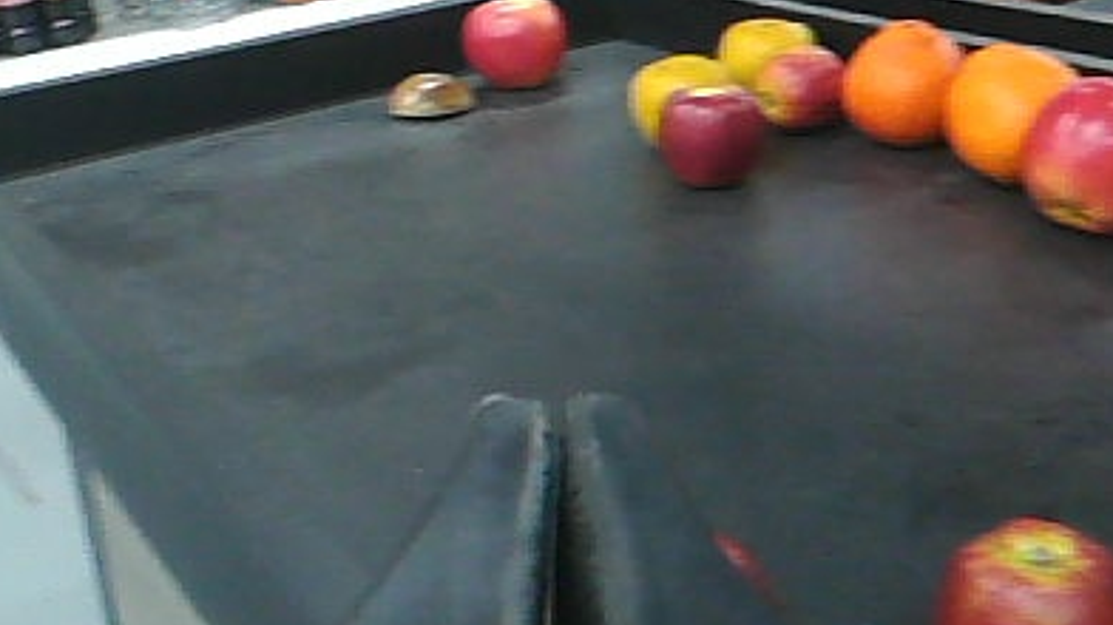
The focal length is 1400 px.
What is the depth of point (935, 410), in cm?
70.0
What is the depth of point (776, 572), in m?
0.585
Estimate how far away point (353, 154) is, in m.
1.171
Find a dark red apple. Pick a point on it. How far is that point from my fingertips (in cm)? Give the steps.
Where the fingertips would meet: pixel (551, 504), depth: about 12.0 cm
Dark red apple: pixel (512, 38), depth: about 128.3 cm
Ahead = object depth - fingertip depth = 128.3 - 12.0 = 116.3 cm
Right of the fingertips: about -3.5 cm
Down from the fingertips: about -13.5 cm
Total distance = sqrt(ahead^2 + right^2 + down^2) = sqrt(116.3^2 + (-3.5)^2 + (-13.5)^2) = 117.1 cm
